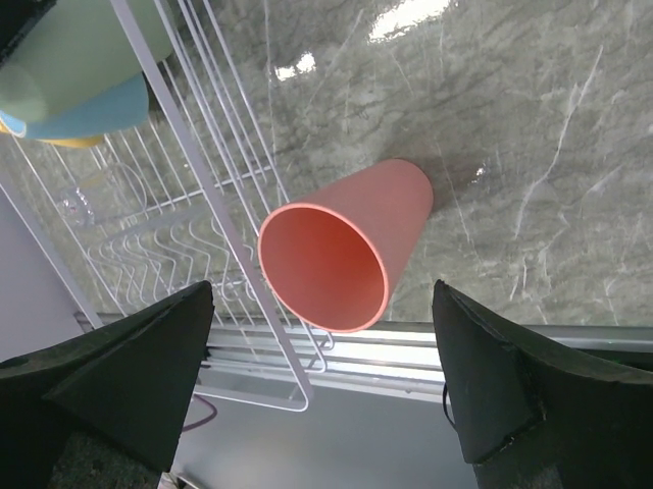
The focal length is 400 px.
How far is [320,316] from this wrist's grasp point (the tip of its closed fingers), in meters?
0.111

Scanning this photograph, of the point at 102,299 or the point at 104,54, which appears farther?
the point at 102,299

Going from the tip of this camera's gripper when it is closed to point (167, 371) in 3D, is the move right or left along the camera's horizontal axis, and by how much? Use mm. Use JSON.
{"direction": "left", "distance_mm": 40}

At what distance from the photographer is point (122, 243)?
58.8 centimetres

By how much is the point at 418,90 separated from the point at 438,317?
201 millimetres

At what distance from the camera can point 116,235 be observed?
57.6cm

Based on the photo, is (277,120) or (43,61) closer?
(43,61)

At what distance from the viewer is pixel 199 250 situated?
50.0 cm

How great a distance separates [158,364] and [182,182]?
1.280 ft

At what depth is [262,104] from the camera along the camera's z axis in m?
0.355

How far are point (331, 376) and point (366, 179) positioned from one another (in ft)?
0.998

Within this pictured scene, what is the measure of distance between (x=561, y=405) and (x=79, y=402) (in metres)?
0.083

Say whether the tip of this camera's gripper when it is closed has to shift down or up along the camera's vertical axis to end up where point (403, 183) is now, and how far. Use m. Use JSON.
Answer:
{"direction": "up", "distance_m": 0.058}

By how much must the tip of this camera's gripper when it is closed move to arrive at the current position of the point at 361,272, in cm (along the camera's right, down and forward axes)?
(2.5, 0.3, 13.4)

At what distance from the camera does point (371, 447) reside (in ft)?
1.673

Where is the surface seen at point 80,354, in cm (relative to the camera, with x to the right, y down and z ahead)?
(-5.1, 2.3, 8.0)

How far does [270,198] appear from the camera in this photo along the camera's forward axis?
40.2 centimetres

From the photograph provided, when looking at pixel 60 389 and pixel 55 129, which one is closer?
pixel 60 389

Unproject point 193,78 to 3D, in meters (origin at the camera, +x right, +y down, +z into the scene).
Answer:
(-0.134, -0.155, 0.378)

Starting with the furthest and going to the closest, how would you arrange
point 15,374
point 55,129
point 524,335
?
1. point 55,129
2. point 524,335
3. point 15,374

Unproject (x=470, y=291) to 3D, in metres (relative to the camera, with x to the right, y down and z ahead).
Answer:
(0.116, 0.042, 0.339)

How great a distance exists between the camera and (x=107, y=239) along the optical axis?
1.950 feet

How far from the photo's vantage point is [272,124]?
1.179 ft

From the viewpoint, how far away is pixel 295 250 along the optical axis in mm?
265

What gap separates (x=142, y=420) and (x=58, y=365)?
0.031 meters

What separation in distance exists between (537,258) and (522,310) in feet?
0.163

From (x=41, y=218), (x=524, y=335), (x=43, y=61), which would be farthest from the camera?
(x=41, y=218)
